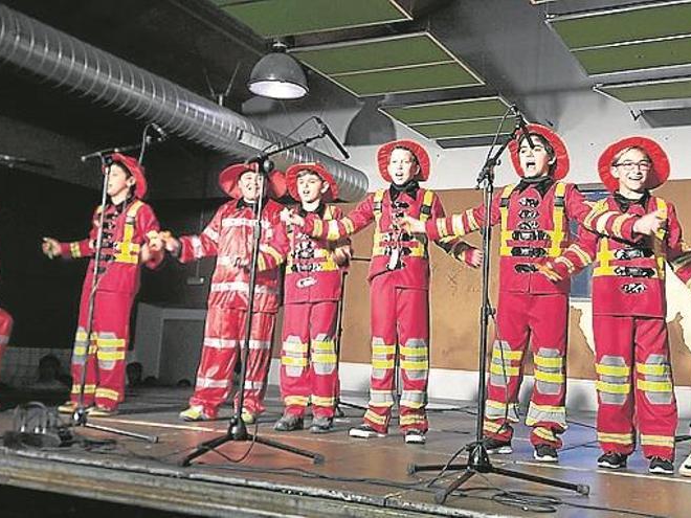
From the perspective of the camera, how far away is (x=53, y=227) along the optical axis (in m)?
9.30

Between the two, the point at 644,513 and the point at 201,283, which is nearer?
the point at 644,513

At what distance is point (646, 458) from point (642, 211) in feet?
4.07

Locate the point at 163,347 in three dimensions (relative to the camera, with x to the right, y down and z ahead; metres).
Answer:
(-2.41, 1.18, 10.64)

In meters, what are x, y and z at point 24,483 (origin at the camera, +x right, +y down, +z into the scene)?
(-1.40, 0.98, 3.50)

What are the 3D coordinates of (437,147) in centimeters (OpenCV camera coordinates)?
(109, -133, 942)

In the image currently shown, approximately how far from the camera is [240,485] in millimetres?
3091

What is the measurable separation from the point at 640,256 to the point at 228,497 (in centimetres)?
228

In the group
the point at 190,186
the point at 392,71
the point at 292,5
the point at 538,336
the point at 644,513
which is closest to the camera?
the point at 644,513

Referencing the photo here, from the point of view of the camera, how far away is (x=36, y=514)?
4079 mm

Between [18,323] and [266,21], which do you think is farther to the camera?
[18,323]

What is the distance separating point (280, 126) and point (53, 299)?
355 cm

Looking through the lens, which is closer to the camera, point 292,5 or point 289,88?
point 292,5

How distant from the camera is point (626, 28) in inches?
240

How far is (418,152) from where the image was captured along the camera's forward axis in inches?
188

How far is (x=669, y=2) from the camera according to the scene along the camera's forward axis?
18.3 feet

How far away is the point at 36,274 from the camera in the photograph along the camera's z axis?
9.13 m

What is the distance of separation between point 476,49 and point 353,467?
257 inches

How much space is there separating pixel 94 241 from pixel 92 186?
446cm

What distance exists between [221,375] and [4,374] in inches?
184

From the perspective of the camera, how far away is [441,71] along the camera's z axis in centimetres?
732

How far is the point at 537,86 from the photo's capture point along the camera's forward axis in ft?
29.1

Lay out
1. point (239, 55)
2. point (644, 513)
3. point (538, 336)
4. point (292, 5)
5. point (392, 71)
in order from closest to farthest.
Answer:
point (644, 513)
point (538, 336)
point (292, 5)
point (392, 71)
point (239, 55)
